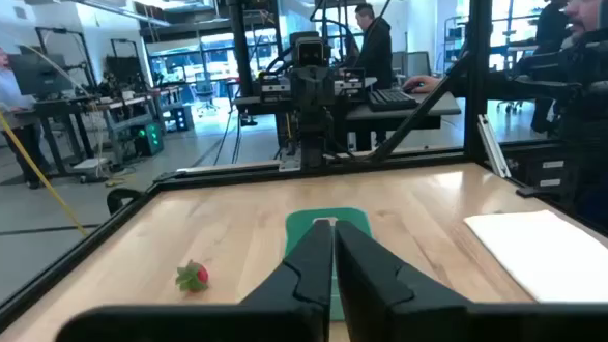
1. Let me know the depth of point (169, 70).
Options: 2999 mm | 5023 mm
5023 mm
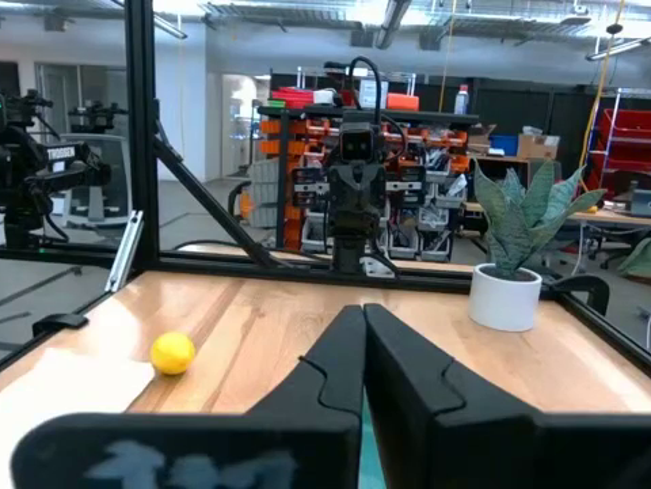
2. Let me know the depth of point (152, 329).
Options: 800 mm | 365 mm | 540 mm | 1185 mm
540 mm
